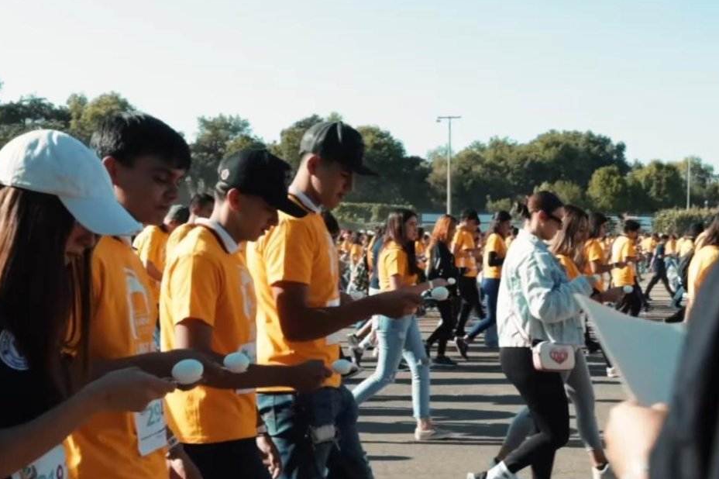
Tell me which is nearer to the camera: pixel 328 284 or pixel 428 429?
pixel 328 284

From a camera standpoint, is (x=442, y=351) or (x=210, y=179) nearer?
(x=442, y=351)

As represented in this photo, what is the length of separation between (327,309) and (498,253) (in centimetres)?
1043

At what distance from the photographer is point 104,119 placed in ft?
11.1

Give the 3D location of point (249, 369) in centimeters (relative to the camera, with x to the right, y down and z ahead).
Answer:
(-34, 40, 330)

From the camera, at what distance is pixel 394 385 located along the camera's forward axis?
39.6 ft

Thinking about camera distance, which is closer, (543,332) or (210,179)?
(543,332)

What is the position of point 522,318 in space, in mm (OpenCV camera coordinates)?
(906, 437, 5985)

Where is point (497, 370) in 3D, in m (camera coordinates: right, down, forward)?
(1.69, 1.61, 13.25)

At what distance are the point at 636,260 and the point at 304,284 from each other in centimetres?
1229

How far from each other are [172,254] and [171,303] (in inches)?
8.5

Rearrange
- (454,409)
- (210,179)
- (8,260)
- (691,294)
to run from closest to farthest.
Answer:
(8,260)
(691,294)
(454,409)
(210,179)

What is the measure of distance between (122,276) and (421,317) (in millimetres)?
19030

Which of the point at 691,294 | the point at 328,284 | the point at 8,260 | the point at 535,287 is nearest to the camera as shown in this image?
the point at 8,260

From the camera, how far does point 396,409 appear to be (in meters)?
10.2

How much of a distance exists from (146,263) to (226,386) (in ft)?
14.0

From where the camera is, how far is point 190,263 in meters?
3.55

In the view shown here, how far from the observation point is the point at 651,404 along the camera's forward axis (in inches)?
53.5

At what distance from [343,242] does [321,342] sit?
80.9 feet

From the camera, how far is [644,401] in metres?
1.37

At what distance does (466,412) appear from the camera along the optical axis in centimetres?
997

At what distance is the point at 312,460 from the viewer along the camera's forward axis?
407 centimetres

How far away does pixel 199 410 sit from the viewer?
11.7 ft
